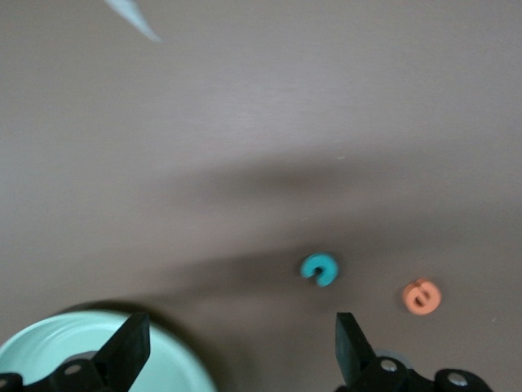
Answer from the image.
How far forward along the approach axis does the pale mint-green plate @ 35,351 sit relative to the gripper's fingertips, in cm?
8.7 cm forward.
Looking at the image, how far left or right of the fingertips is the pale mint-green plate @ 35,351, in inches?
Around 7.0 in left.
